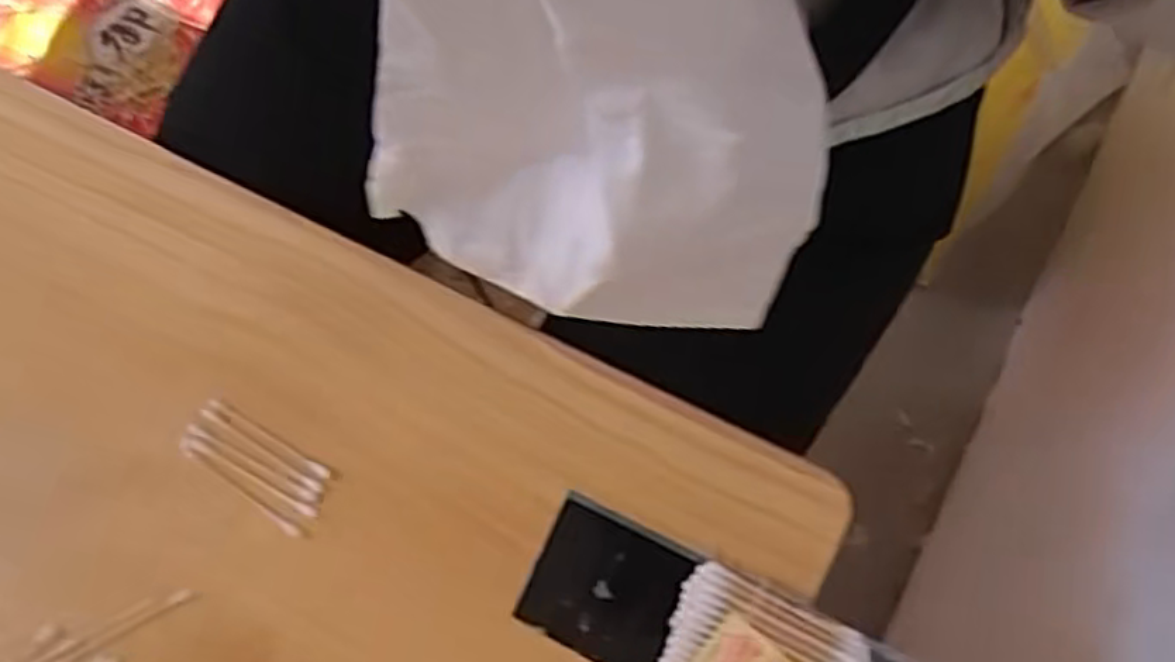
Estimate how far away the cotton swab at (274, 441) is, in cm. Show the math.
Opposite edges: (206, 405), (332, 478)
Real span ~ 6.7 cm
Span in pixels = sqrt((332 - 206)**2 + (478 - 405)**2) = 146 px
Focal length ~ 960 px
Depth = focal length * real span / span in pixels = 960 * 6.7 / 146 = 44.1 cm
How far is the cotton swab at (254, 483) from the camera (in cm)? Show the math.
Opposite edges: (186, 429), (307, 523)
Real span ~ 7.0 cm
Span in pixels = sqrt((307 - 186)**2 + (523 - 429)**2) = 153 px
Depth = focal length * real span / span in pixels = 960 * 7.0 / 153 = 43.9 cm
